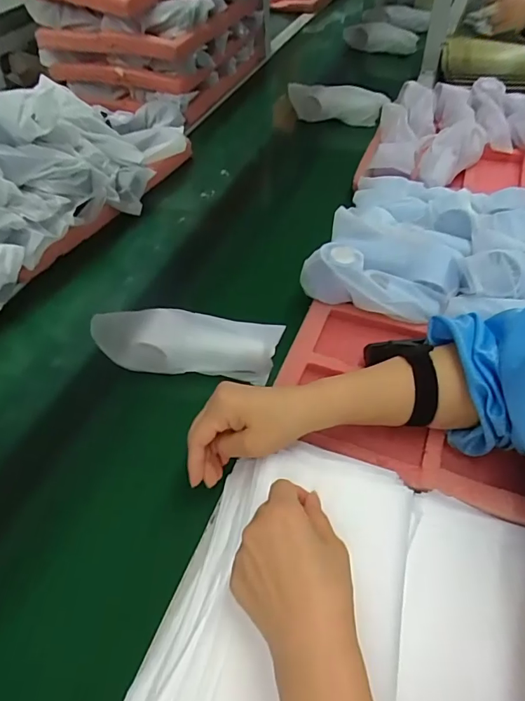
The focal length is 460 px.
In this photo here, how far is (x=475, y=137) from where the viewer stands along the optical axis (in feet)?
2.450

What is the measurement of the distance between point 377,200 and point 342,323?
0.200 meters

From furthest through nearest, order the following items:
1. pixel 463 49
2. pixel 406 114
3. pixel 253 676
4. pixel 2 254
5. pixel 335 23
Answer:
pixel 335 23, pixel 463 49, pixel 406 114, pixel 2 254, pixel 253 676

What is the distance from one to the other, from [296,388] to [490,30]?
53.09 inches

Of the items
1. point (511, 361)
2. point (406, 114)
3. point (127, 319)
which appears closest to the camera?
point (511, 361)

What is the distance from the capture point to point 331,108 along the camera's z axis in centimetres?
95.9

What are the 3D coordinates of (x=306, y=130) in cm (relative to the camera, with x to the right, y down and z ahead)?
(9.8, -48.7, 101.1)

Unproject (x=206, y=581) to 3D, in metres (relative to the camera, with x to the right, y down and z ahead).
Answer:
(-0.045, 0.185, 0.366)

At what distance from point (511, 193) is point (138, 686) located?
2.286 feet

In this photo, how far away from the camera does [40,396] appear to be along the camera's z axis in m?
0.529

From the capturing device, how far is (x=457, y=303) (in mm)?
519

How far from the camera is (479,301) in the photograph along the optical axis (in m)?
0.509

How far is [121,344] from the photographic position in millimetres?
507

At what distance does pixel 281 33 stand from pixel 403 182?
119.9 centimetres

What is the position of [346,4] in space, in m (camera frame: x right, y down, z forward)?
(0.400, -1.658, 2.186)

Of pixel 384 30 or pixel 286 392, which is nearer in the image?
pixel 286 392

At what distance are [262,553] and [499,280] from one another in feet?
1.301

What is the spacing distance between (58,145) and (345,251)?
17.48 inches

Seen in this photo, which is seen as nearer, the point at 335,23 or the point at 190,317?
the point at 190,317

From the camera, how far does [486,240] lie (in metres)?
0.560

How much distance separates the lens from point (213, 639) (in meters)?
0.320

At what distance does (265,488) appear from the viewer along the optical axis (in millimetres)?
376

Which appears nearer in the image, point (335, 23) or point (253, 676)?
point (253, 676)
